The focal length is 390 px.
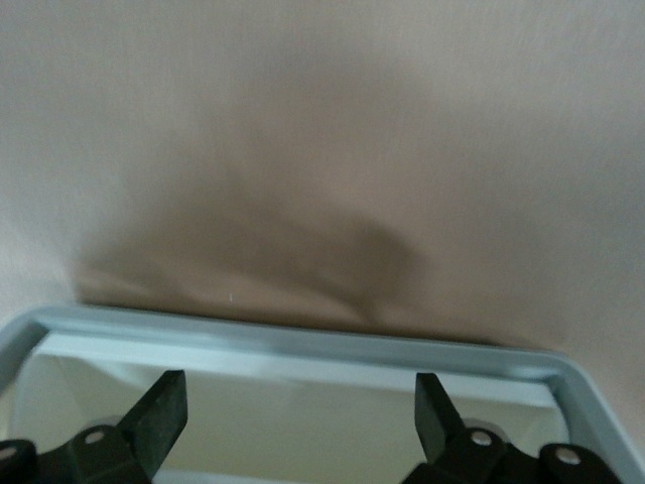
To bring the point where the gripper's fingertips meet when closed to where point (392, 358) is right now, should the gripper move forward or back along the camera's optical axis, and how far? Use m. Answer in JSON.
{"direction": "forward", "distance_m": 0.025}

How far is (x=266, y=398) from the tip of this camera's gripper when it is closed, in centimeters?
4.6

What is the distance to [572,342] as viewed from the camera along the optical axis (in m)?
0.191

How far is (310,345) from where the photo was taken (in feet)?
0.616

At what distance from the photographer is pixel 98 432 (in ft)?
0.342

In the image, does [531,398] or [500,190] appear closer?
[500,190]

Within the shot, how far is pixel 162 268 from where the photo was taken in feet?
0.637

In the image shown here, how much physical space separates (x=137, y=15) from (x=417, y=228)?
12.9 cm

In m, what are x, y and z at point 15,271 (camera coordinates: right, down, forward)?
(-0.166, 0.014, 0.207)

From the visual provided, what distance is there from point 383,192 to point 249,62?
0.069 metres

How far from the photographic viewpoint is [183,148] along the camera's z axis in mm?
157

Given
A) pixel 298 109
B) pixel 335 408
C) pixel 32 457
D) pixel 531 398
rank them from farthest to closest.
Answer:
pixel 335 408
pixel 531 398
pixel 298 109
pixel 32 457

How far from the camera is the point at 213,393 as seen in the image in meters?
0.202

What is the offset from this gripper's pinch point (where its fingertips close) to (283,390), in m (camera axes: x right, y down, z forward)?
(-0.011, 0.010, 0.031)

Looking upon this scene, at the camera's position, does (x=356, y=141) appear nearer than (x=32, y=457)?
No

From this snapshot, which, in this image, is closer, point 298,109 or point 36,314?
point 298,109

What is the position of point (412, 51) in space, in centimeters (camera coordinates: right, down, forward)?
(2.9, -6.4, 12.9)

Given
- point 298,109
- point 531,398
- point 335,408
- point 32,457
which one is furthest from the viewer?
point 335,408

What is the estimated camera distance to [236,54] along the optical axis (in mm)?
135

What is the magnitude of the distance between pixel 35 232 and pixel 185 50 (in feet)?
0.408

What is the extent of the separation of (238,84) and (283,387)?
139mm

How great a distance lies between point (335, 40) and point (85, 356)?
0.183 meters

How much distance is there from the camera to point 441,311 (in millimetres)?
189

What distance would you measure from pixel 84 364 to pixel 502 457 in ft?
0.626

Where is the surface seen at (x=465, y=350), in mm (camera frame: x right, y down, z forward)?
(67, 50, 188)

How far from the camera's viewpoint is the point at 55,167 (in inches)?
6.63

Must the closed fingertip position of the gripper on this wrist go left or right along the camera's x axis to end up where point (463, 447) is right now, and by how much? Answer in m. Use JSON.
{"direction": "right", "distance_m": 0.046}
